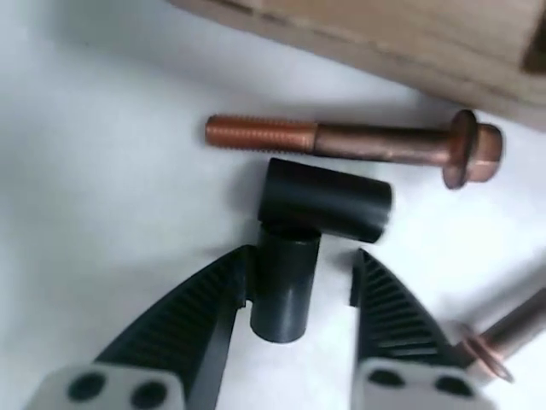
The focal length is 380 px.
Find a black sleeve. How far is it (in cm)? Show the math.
Location: (284, 295)
Edges: (255, 281), (312, 288)
Apparent size = √((312 - 255)² + (288 - 281)²) = 57 px
Physical size ≈ 2.0 cm
Depth = focal length × physical size / apparent size = 380 × 2.0 / 57 = 13.3 cm
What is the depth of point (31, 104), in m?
0.115
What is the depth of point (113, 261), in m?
0.134
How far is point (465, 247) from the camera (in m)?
0.127
